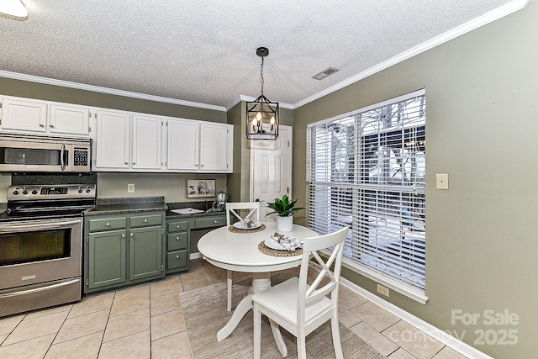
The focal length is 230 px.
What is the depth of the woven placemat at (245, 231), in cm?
237.3
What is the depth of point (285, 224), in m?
2.268
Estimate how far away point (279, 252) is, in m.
1.728
